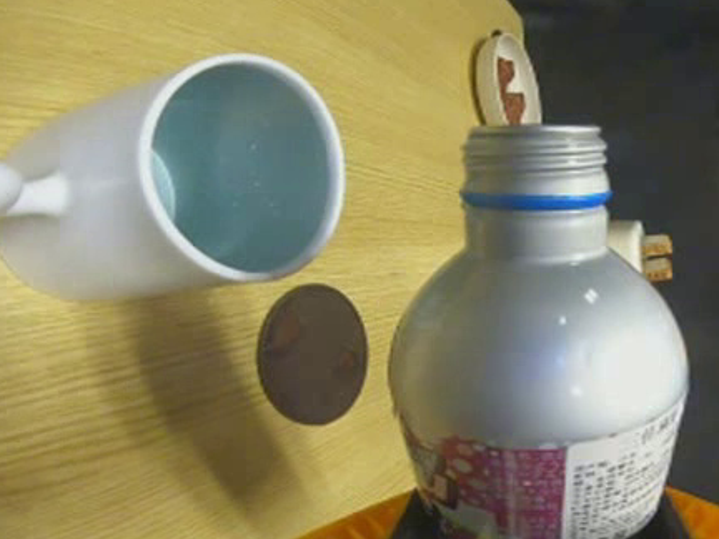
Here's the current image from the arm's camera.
> How much distance separates the camera from the surface at x=238, y=469 in centimeters? Just the number.
24.7
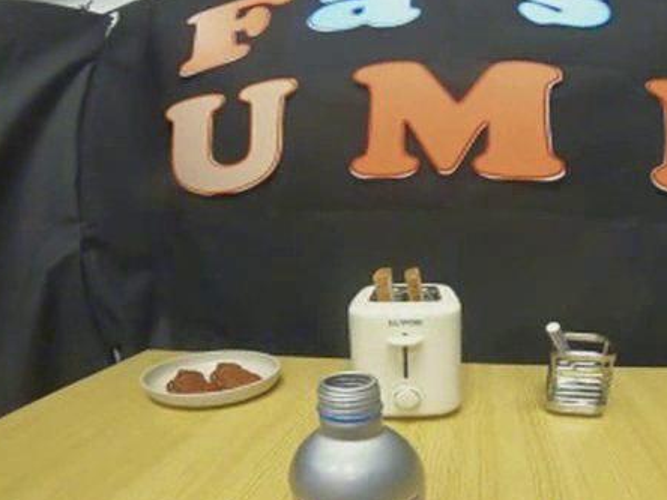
> How much distance separates the camera from the surface at x=439, y=428 in centimeters? Just the number.
48.6
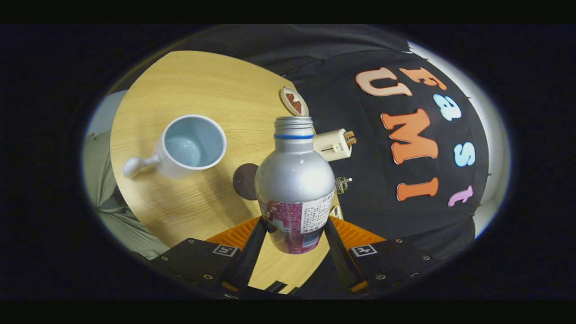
> How much distance separates the camera from the surface at x=247, y=192 in centimeters? Just the number.
28.3
